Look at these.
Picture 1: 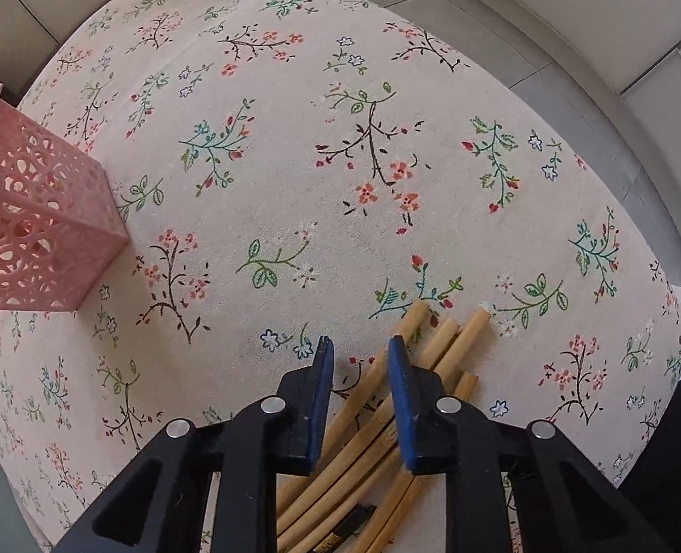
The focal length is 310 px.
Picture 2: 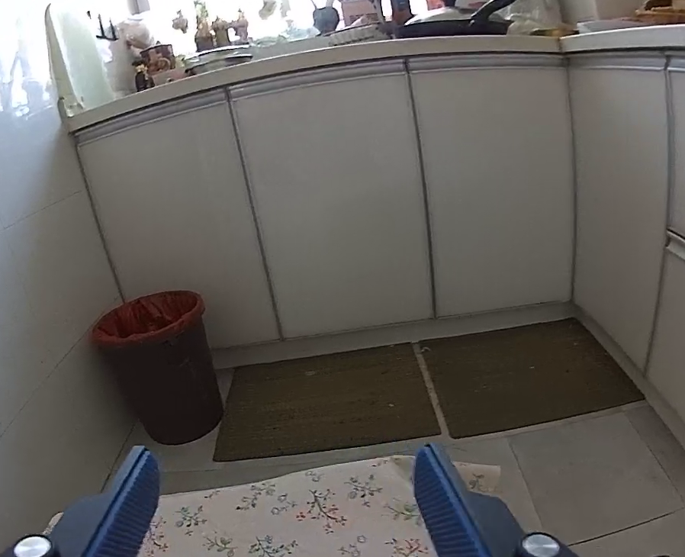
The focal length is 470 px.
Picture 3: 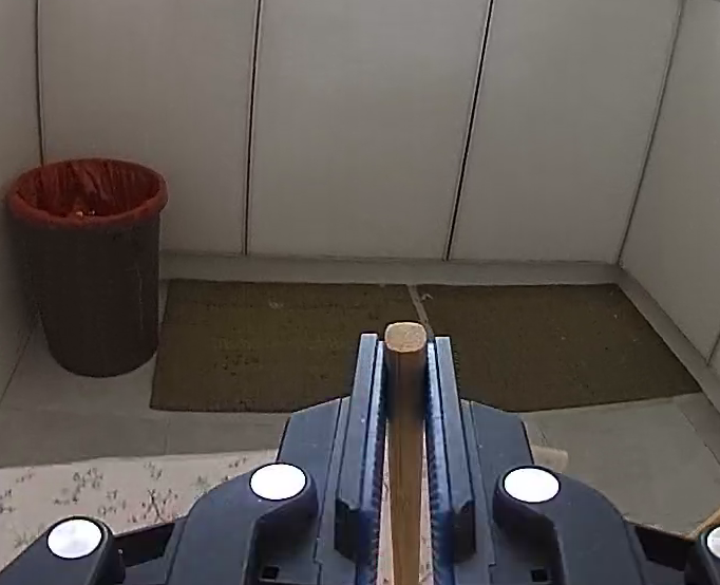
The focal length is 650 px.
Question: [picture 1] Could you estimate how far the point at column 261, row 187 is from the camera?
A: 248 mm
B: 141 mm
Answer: B

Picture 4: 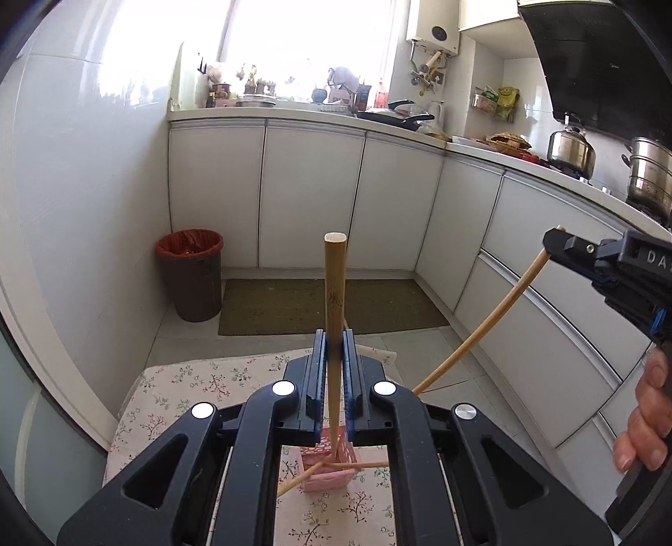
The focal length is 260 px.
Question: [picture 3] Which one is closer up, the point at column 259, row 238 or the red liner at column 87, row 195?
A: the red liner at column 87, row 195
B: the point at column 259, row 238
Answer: A

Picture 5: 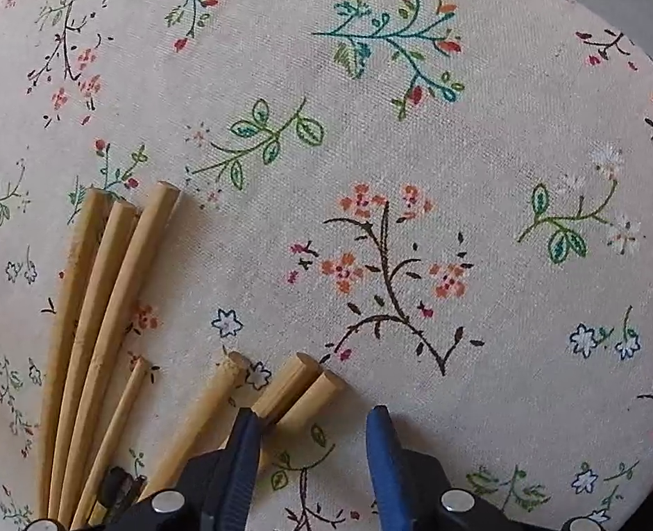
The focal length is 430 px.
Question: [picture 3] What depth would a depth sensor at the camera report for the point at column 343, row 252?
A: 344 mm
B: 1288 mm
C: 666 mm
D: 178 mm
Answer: B

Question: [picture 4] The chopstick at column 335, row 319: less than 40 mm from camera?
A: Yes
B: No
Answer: B

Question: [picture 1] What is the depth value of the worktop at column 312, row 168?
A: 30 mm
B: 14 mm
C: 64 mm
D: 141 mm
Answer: D

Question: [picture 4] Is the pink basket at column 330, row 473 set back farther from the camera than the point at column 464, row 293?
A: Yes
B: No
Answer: B

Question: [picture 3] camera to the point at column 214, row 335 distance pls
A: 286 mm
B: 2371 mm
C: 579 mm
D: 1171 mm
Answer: D

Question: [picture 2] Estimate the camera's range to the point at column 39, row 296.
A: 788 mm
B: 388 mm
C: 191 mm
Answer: A

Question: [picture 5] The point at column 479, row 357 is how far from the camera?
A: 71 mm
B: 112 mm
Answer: B

